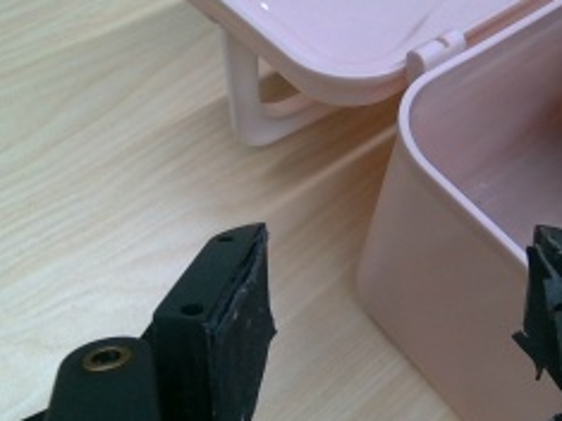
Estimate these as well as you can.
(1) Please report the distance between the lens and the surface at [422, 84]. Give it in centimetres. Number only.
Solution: 15.7
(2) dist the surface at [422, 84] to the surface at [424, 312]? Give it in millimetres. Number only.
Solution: 87
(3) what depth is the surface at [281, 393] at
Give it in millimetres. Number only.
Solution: 232
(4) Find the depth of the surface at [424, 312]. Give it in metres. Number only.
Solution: 0.194
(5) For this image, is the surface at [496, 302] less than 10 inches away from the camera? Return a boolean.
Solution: True
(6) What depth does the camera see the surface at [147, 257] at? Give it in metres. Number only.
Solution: 0.266
